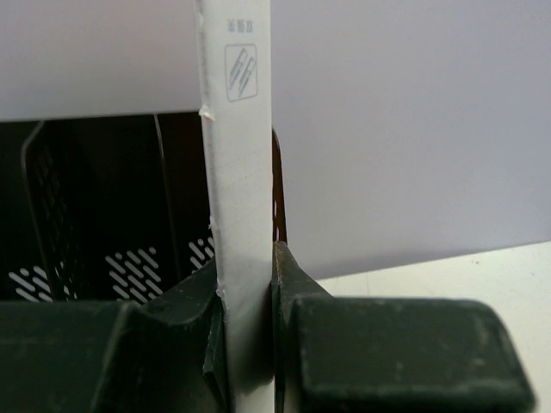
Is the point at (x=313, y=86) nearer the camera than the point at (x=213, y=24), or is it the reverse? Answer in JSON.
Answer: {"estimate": "point at (x=213, y=24)"}
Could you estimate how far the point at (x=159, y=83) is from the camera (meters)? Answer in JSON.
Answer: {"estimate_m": 0.331}
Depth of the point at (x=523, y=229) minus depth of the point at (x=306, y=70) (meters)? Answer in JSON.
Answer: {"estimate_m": 0.236}
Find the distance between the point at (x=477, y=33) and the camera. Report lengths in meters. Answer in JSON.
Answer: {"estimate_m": 0.396}
